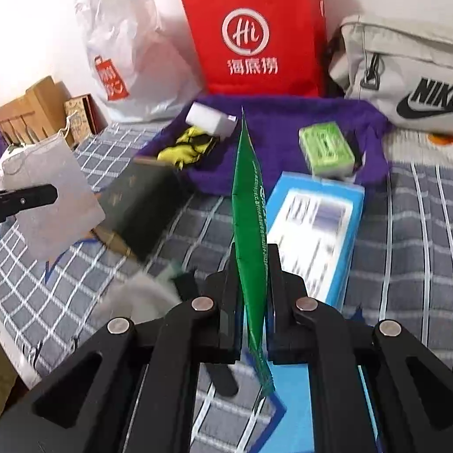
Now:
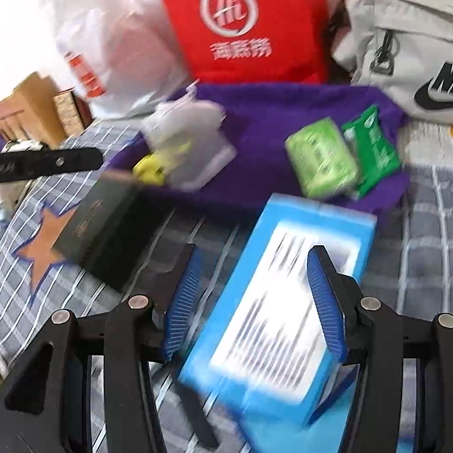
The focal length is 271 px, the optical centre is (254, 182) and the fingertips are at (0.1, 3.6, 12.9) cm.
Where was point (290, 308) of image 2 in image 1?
[303, 246]
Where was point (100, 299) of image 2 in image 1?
[123, 269]
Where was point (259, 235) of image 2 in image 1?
[275, 198]
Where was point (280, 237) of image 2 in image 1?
[292, 198]
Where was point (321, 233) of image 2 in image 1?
[323, 196]
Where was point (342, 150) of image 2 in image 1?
[344, 143]
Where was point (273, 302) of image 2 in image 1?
[289, 242]
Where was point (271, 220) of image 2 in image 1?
[284, 187]
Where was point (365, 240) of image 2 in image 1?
[357, 202]
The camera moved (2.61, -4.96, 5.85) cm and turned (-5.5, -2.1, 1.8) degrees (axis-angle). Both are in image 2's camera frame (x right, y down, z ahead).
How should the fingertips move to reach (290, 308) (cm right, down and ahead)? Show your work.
In image 1: (303, 246)
Lens distortion: too large to triangulate
Estimated depth ≈ 15.8 cm
Right of the camera ≈ 2.3 cm
Down from the camera ≈ 8.0 cm
From the fingertips = (right, down, depth) − fingertips = (2.3, 8.0, 15.8) − (0.1, 3.6, 12.9) = (2.2, 4.4, 2.9) cm
Is that point where the fingertips would close? no
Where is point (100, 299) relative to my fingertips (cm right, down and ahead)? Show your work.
In image 1: (123, 269)
Lens distortion: too large to triangulate
Estimated depth ≈ 24.6 cm
Right of the camera ≈ -17.2 cm
Down from the camera ≈ 13.1 cm
From the fingertips = (right, down, depth) − fingertips = (-17.2, 13.1, 24.6) − (0.1, 3.6, 12.9) = (-17.3, 9.5, 11.7) cm
Is that point where the fingertips would close? no
